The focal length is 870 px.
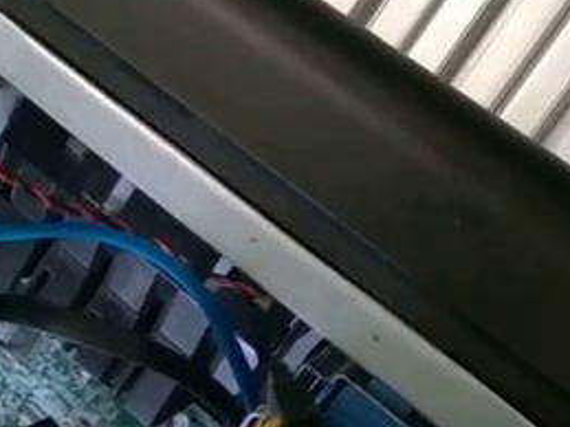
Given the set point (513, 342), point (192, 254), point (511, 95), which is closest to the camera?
point (513, 342)

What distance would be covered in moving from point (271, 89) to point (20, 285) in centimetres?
14.1

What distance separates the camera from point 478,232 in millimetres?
150

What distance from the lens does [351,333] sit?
157mm

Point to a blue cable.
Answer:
(5, 225)

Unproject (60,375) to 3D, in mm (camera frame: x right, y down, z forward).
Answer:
(-91, 65, 346)

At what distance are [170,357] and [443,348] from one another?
0.086 meters

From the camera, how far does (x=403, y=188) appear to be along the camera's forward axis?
0.153 meters

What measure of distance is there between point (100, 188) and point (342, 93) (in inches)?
3.94

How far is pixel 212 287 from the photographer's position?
0.753 ft

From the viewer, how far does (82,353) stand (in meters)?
0.255

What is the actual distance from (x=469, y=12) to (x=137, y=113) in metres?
0.185

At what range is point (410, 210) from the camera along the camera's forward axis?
0.502 ft

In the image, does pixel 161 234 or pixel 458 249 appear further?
pixel 161 234

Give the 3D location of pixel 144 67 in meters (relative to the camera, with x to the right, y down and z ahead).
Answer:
(-0.027, -0.028, 0.166)

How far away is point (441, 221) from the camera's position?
15.2 cm

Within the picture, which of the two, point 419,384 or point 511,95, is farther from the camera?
point 511,95

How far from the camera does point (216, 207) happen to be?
16.4 cm
